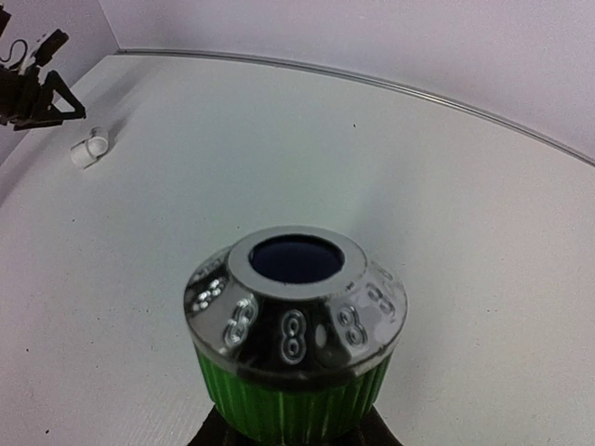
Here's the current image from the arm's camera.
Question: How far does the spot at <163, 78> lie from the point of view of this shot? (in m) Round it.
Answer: The depth is 0.52 m.

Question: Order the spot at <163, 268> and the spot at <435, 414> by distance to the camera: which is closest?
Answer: The spot at <435, 414> is nearer.

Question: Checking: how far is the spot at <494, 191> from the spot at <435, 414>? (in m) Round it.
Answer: About 0.26 m apart.

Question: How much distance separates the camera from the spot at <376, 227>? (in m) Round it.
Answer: I'd say 0.32 m.

